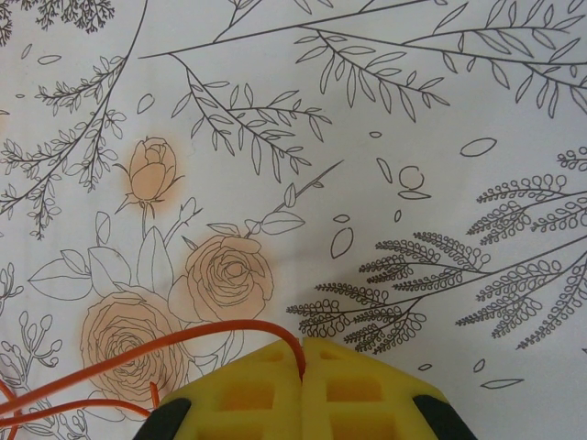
lens-to-pixel (343, 153) distance (cm)	9.1
distance pixel (314, 236) to pixel (114, 186) (cm)	6.4
distance camera to pixel (309, 249) (cm)	9.5
